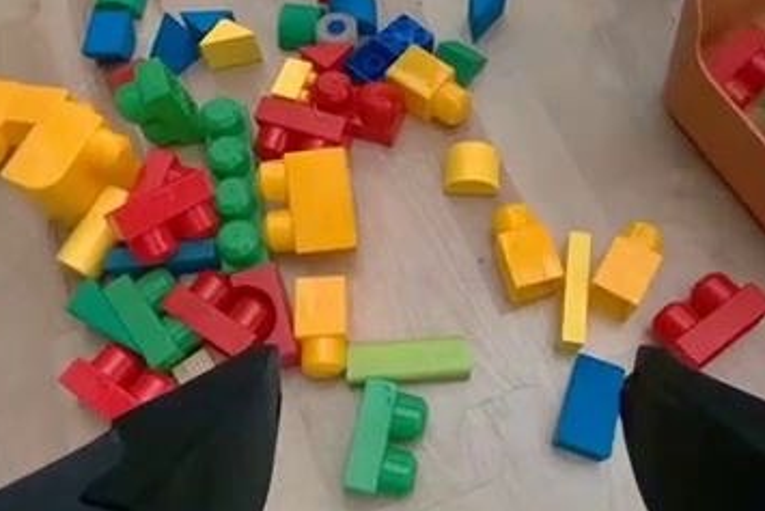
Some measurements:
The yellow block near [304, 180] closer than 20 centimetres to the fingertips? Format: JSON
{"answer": false}
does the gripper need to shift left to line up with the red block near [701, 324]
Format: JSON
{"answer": false}
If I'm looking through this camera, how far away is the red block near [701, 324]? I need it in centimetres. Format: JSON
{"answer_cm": 40.8}
